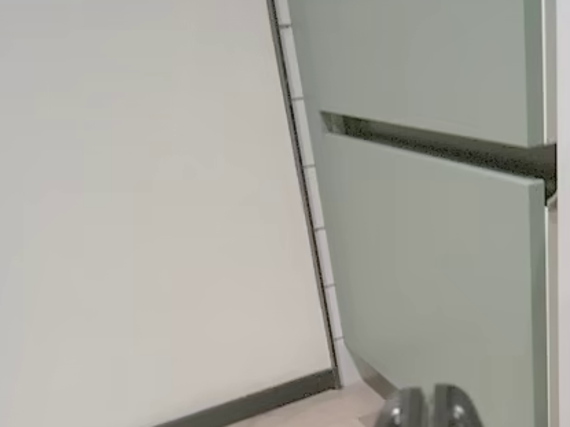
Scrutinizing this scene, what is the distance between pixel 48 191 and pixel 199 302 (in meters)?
0.281

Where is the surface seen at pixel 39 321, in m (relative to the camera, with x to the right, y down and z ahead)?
(-0.368, 0.169, 1.102)

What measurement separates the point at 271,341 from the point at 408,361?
0.351 meters

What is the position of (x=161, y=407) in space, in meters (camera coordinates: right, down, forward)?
(-0.212, 0.333, 1.184)

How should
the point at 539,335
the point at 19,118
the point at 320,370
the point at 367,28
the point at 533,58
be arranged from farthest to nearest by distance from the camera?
1. the point at 320,370
2. the point at 19,118
3. the point at 367,28
4. the point at 539,335
5. the point at 533,58

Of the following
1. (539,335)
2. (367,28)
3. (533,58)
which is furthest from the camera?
(367,28)

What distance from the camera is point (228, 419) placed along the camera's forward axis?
120.7 cm

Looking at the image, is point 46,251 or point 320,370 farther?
point 320,370

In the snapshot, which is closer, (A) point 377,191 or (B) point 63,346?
(A) point 377,191

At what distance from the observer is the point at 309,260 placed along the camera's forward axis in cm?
122.5

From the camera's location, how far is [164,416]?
1188 millimetres

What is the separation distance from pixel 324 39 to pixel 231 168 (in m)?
0.281

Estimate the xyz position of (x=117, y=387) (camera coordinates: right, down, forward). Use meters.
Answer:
(-0.274, 0.290, 1.156)

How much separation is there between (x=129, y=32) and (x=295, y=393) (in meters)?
0.656

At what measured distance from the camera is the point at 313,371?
126.9 cm

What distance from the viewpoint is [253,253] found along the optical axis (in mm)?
1190

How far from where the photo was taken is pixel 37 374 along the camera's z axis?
1112 mm

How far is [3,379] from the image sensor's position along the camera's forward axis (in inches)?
43.23

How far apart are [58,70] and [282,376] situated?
61.0 cm

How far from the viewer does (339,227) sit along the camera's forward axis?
111.6cm

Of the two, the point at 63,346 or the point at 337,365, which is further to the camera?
the point at 337,365

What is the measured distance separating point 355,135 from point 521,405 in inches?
18.69

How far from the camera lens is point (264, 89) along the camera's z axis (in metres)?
1.146
